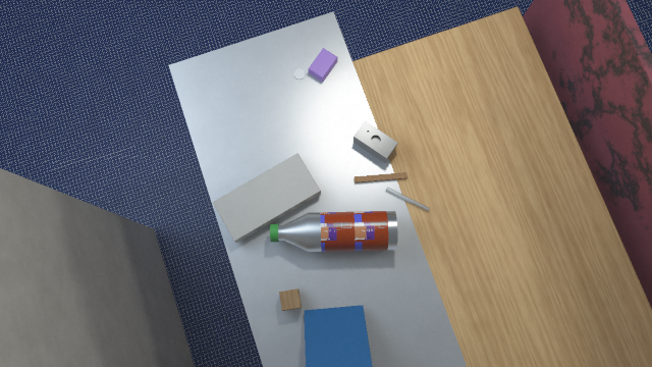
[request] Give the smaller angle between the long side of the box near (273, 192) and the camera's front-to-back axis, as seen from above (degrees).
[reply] 62 deg
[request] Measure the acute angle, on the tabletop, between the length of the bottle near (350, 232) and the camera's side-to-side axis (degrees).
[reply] 1 deg
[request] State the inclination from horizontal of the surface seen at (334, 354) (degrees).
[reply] 48 deg
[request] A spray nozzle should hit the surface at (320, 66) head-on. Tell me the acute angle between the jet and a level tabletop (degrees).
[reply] 90 deg
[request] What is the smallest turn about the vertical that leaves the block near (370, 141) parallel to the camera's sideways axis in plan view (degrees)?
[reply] 35 deg
